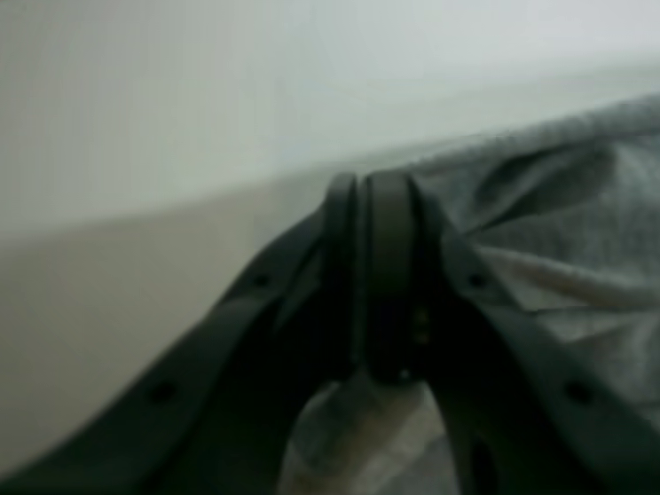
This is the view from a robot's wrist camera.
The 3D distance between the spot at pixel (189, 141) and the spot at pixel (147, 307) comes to 5.9 centimetres.
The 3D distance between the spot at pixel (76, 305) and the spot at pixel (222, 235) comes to 5.6 centimetres.
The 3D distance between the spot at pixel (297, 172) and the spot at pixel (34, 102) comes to 9.7 centimetres.
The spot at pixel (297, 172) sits 16.6 centimetres from the camera.
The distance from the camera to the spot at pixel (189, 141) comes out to 17.0 centimetres.
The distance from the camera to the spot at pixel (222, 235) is 16.9 centimetres.
